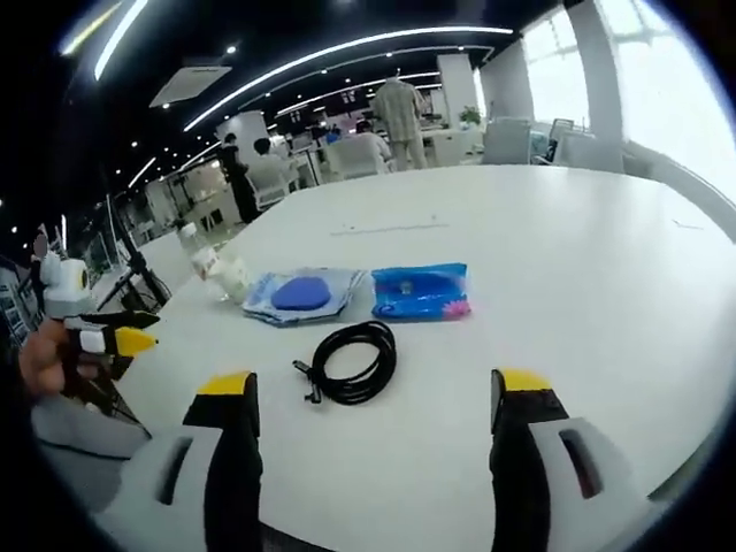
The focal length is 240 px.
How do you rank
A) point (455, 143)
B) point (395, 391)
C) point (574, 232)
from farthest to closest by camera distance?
point (455, 143), point (574, 232), point (395, 391)

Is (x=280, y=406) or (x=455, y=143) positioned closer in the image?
(x=280, y=406)

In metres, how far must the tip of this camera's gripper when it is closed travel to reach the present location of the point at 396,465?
0.119

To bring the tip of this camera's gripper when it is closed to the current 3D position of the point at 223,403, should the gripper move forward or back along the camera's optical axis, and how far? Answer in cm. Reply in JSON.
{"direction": "back", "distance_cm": 5.5}

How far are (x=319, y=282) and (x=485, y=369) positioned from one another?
289 millimetres

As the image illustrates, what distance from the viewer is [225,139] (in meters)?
2.752

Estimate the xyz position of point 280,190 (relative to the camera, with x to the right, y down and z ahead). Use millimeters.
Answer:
(-1145, -1019, 2745)

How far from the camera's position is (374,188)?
887 millimetres

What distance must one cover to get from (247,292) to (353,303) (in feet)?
0.722

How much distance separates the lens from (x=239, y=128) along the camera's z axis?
4.373m

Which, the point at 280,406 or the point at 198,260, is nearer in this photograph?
the point at 280,406

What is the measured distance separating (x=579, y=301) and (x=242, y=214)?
13.363 feet

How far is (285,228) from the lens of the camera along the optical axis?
2.379ft

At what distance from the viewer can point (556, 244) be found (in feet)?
1.199

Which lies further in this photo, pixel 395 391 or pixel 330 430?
pixel 395 391

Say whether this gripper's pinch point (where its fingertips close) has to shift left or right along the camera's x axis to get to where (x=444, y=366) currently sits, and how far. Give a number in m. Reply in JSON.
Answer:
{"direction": "right", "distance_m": 0.067}

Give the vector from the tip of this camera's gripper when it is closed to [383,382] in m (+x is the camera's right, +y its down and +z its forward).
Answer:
(0.000, 0.059, 0.107)

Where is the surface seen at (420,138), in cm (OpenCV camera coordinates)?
(53.2, -148.6, 237.3)

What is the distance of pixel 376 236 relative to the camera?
53.2cm

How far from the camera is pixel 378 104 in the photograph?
7.193ft

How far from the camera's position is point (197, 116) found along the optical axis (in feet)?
10.532

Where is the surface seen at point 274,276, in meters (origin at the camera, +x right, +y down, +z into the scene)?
(-0.189, 0.008, 0.444)

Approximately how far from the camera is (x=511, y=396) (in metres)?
0.075

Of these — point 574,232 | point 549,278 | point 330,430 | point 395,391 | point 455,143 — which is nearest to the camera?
point 330,430

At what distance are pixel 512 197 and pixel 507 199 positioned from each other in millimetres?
25

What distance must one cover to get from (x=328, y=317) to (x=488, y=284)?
0.238 metres

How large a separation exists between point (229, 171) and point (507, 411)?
393.6cm
